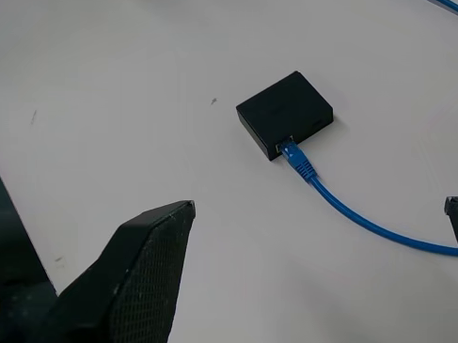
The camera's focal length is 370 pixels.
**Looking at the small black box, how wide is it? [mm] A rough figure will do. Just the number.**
54

